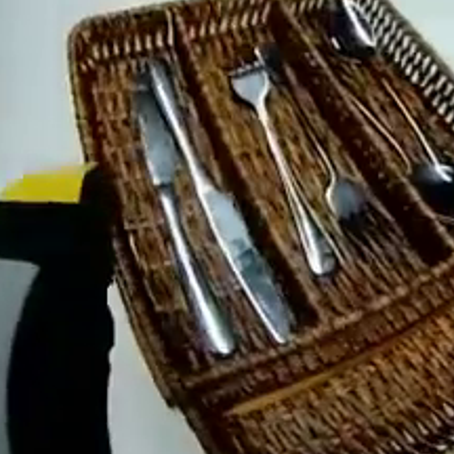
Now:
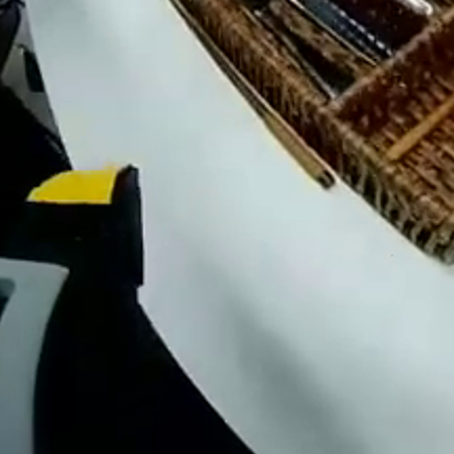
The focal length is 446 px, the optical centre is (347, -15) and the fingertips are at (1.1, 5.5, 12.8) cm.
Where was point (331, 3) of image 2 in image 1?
[237, 213]
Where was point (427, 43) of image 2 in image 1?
[317, 337]
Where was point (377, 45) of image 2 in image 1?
[268, 290]
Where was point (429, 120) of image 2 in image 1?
[291, 388]
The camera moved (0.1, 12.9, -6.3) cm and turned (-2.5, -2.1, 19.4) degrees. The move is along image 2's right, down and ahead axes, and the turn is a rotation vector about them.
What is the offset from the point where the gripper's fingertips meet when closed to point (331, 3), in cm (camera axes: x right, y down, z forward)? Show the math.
Match in image 1: (237, 213)
Lens distortion: too large to triangulate
Depth by eye: about 31.6 cm
Right of the camera = (x - centre x) * depth / focal length = (331 - 347) * 31.6 / 446 = -1.1 cm
Down from the camera = (y - centre y) * depth / focal length = (3 - (-15)) * 31.6 / 446 = 1.3 cm
From the fingertips = (right, down, depth) - fingertips = (-1.1, 1.3, 31.6) - (1.1, 5.5, 12.8) = (-2.2, -4.2, 18.8) cm
Between the fingers? no
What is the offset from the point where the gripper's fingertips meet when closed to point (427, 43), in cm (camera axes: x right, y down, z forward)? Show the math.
Match in image 1: (317, 337)
Lens distortion: too large to triangulate
Depth by eye: about 22.9 cm
Right of the camera = (x - centre x) * depth / focal length = (427 - 347) * 22.9 / 446 = 4.1 cm
Down from the camera = (y - centre y) * depth / focal length = (43 - (-15)) * 22.9 / 446 = 3.0 cm
From the fingertips = (right, down, depth) - fingertips = (4.1, 3.0, 22.9) - (1.1, 5.5, 12.8) = (3.0, -2.5, 10.1) cm
Between the fingers? no
